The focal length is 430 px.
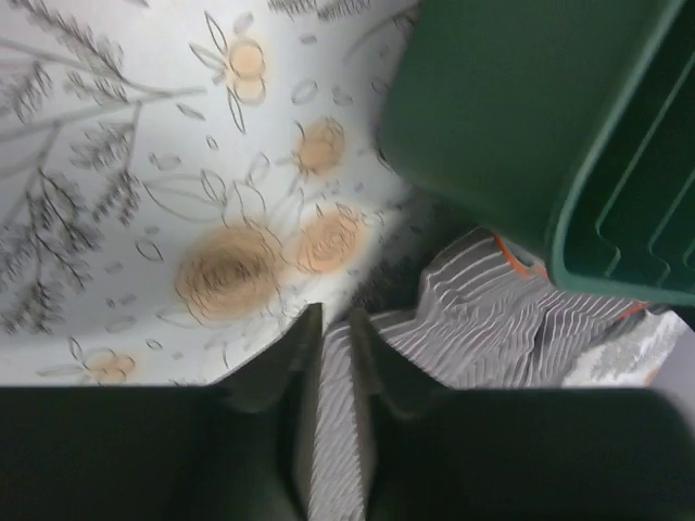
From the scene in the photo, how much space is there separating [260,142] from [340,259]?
0.206 ft

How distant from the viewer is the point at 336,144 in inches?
6.04

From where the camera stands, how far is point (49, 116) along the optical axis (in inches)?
4.11

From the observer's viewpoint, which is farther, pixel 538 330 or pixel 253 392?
pixel 538 330

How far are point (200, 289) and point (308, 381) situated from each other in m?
0.061

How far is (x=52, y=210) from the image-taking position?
0.114 meters

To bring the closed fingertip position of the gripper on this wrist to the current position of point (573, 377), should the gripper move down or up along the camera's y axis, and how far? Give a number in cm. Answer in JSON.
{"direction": "down", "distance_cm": 9.8}

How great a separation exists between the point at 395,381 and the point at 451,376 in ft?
0.671

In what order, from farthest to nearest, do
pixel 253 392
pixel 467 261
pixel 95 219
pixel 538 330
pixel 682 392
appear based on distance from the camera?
pixel 682 392 → pixel 538 330 → pixel 467 261 → pixel 95 219 → pixel 253 392

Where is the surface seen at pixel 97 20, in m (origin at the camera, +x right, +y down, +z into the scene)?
(-0.058, -0.059, 0.101)

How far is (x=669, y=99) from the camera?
0.430 feet

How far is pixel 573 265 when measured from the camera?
0.126m

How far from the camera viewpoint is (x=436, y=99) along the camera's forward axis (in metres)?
0.131

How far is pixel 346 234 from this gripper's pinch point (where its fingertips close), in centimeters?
4.1

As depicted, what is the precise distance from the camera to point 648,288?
0.155m

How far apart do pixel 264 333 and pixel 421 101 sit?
10.7 cm

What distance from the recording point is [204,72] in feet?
0.390

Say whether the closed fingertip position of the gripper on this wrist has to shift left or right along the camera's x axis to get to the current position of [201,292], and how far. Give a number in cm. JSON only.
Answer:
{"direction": "left", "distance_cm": 4.7}

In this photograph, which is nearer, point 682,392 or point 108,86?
point 108,86

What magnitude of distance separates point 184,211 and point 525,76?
104 mm

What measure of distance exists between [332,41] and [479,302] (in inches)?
6.05

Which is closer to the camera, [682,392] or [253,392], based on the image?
[253,392]

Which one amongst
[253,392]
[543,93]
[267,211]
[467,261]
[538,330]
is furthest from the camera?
[538,330]

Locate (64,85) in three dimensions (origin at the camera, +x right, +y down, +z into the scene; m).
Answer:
(-0.067, -0.044, 0.103)

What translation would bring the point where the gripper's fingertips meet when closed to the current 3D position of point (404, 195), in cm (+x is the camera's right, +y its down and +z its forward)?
(3.0, -4.7, 3.4)

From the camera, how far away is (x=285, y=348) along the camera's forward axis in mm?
101

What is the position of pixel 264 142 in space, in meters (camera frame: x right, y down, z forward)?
(-0.024, -0.040, 0.138)
